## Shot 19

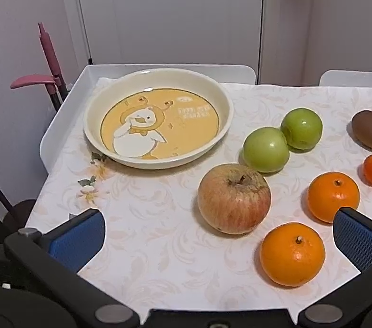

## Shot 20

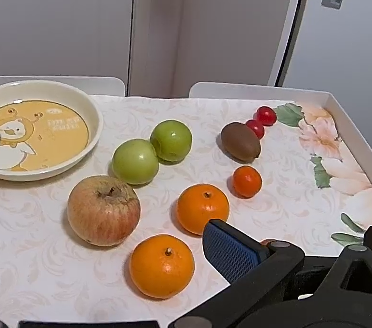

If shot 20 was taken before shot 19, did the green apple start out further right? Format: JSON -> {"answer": "no"}
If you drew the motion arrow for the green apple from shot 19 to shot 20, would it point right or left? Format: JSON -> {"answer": "left"}
